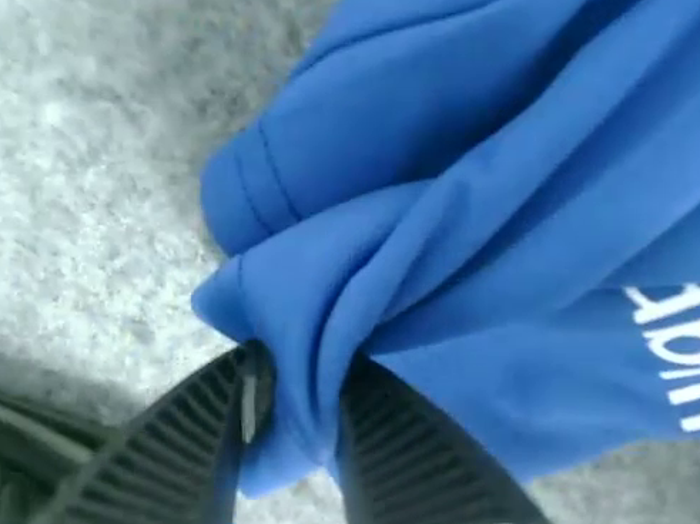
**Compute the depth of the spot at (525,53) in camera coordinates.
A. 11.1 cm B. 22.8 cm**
A

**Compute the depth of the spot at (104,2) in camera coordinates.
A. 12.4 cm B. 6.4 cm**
A

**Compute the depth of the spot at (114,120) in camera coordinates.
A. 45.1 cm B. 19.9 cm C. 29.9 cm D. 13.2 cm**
D

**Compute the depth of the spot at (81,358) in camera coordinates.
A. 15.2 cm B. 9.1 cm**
A

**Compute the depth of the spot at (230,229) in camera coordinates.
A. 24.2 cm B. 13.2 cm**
B

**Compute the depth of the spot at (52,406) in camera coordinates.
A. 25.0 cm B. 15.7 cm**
B

